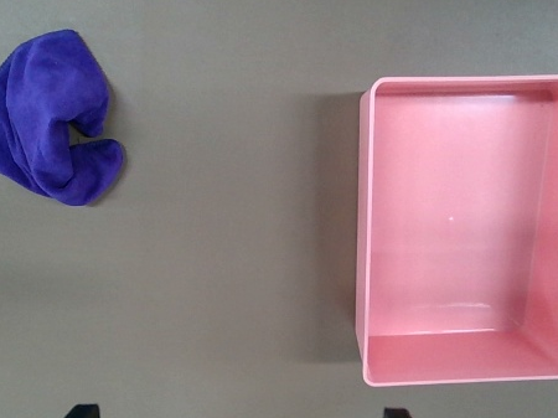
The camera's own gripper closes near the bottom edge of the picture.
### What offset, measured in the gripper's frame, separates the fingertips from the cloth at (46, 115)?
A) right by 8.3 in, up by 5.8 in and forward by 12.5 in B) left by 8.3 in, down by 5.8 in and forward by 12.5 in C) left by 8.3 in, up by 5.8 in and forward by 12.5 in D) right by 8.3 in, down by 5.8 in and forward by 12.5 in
C) left by 8.3 in, up by 5.8 in and forward by 12.5 in

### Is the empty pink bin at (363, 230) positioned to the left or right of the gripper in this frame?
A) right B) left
A) right

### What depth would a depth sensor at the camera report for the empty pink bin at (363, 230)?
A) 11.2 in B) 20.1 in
B) 20.1 in

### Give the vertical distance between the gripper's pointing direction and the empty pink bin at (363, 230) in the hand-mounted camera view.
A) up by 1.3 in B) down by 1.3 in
A) up by 1.3 in

